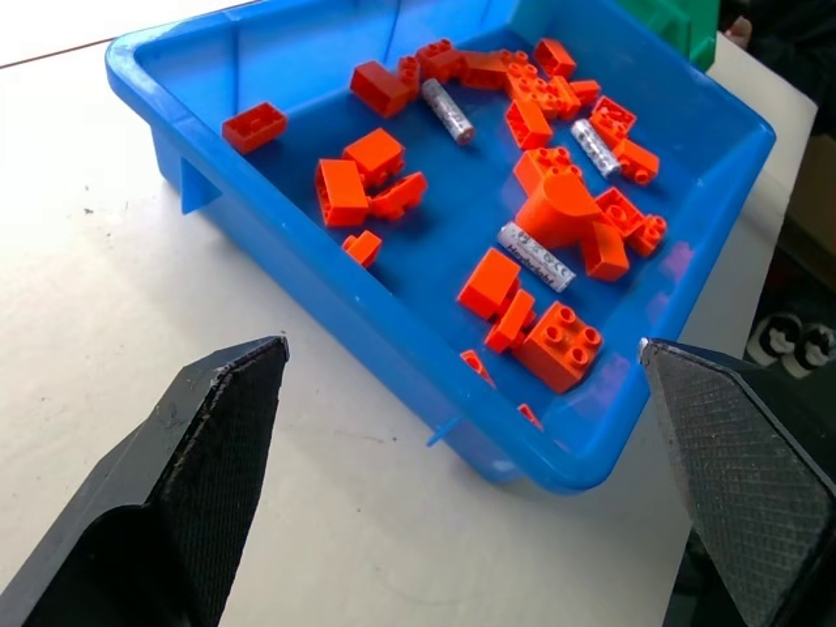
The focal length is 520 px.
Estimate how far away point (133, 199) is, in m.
0.218
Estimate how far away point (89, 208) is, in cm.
20.8
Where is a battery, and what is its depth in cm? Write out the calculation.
Location: (512, 238)
Opposite edges: (501, 229), (568, 285)
Span in pixels = √((568 - 501)² + (285 - 229)²) = 87 px
True span ≈ 4.4 cm
Distance from the camera = focal length · true span / span in pixels = 520 · 4.4 / 87 = 26.3 cm
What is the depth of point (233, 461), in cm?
7.5
